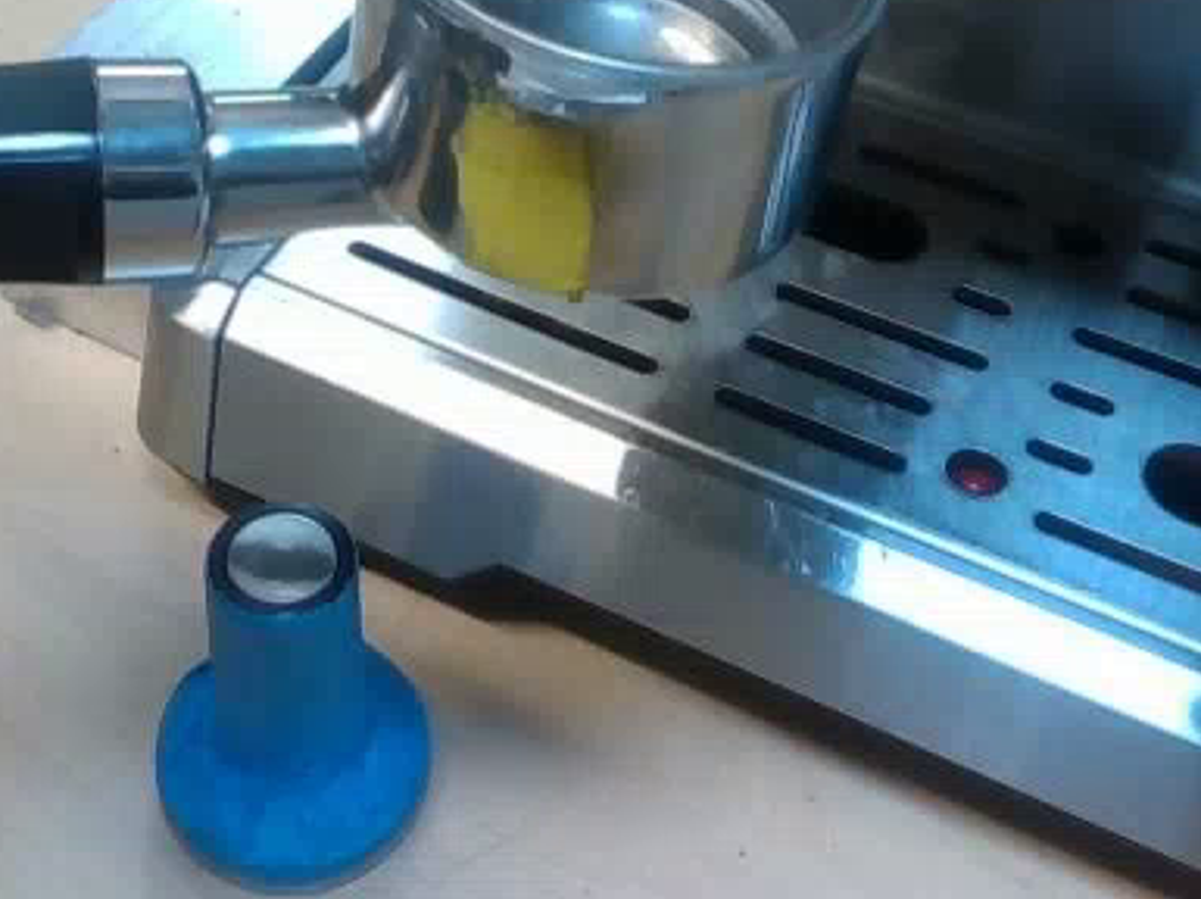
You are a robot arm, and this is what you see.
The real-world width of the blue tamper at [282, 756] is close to 5 centimetres.
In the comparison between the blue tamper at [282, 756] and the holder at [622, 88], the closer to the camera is the holder.
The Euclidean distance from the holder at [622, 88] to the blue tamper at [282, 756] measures 18 centimetres.
